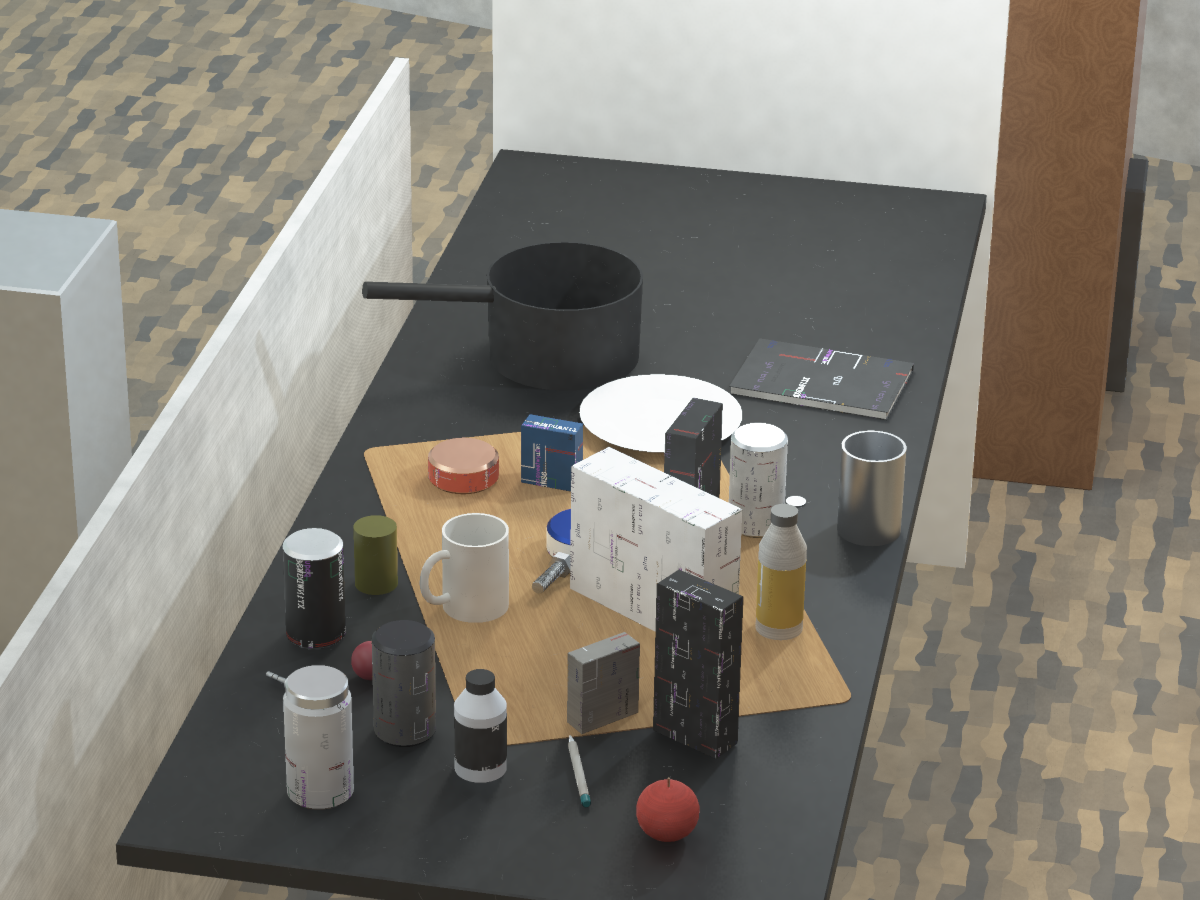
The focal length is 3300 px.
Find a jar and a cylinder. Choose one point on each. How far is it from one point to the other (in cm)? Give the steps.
Jar: pixel (318, 737), depth ≈ 333.7 cm
Cylinder: pixel (375, 555), depth ≈ 372.9 cm
Offset in the image plane ≈ 17.4 cm
Depth offset = 372.9 − 333.7 = 39.2 cm
Total distance = √(offset in the image plane² + depth offset²) = √(17.4² + 39.2²) = 42.9 cm
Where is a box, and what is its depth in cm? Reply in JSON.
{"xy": [550, 451], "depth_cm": 394.5}
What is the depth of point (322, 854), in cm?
332.1
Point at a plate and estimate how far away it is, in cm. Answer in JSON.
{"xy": [650, 409], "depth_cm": 413.8}
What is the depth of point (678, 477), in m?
3.728
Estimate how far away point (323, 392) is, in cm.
453.7
